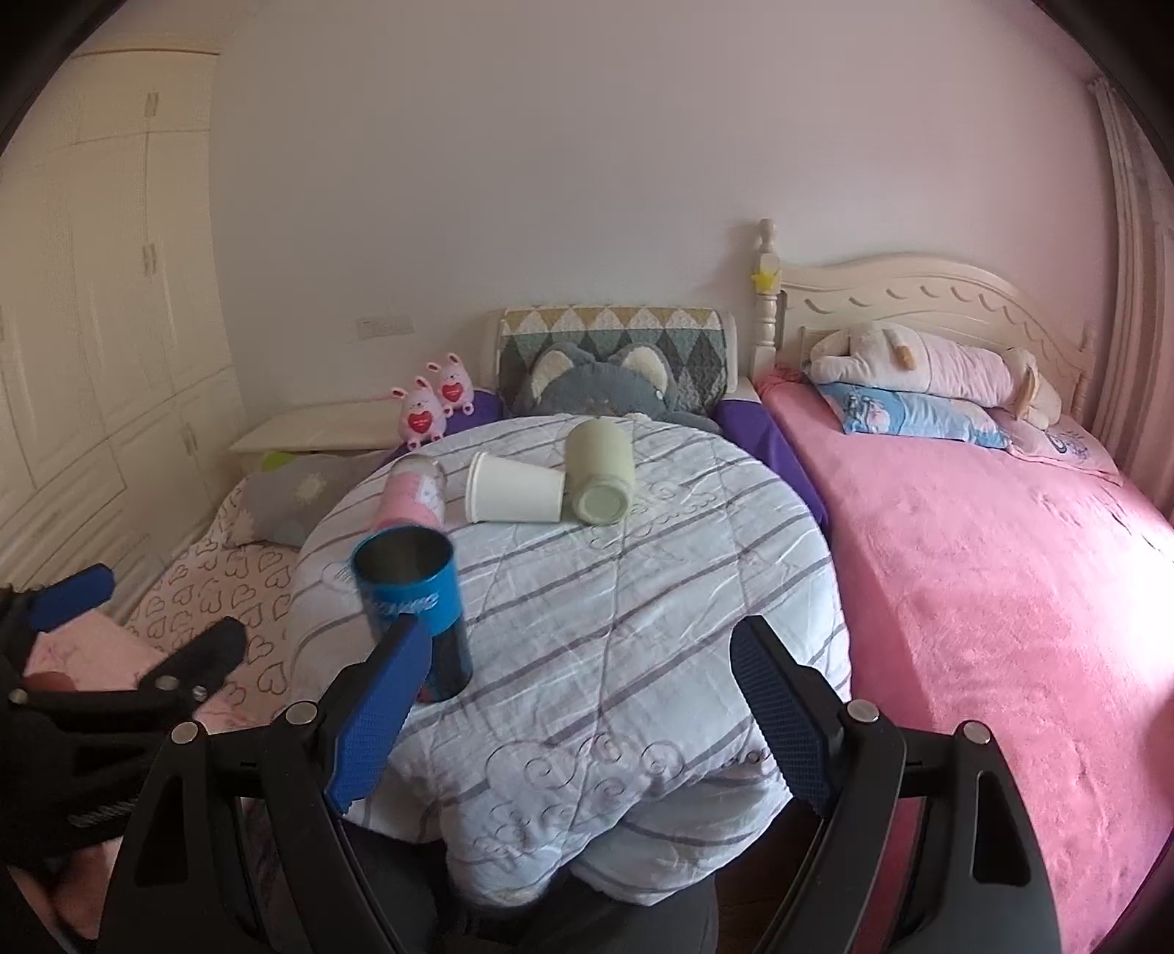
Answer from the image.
How wide is the white paper cup at (507, 492) from the gripper's point of view?
Options: 3.1 cm | 6.0 cm

6.0 cm

Figure out the length of the white paper cup at (507, 492).
Options: 4.3 cm | 9.2 cm | 19.7 cm

9.2 cm

Of the pink cup at (413, 492) and the blue Cooltime can at (405, 568), which one is farther from the camera?
Options: the blue Cooltime can | the pink cup

the pink cup

What's the camera's distance to the white paper cup at (507, 492)?
Options: 43.4 cm | 19.9 cm

43.4 cm

